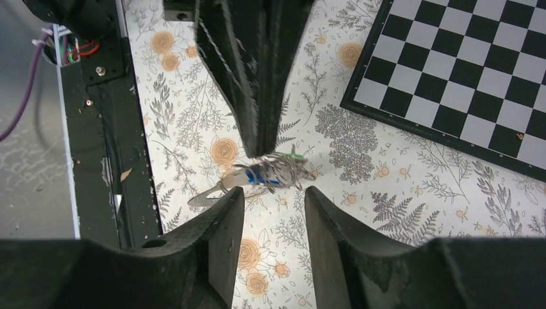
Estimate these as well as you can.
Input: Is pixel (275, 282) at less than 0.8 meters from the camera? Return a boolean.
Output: True
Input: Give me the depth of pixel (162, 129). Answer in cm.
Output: It's about 42.5 centimeters away.
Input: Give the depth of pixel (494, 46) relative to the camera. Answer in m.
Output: 0.374 meters, roughly.
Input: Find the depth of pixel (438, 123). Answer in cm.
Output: I'd say 36.4 centimeters.
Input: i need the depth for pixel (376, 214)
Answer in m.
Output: Maybe 0.372 meters.
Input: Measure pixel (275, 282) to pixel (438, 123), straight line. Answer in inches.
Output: Approximately 11.8 inches.
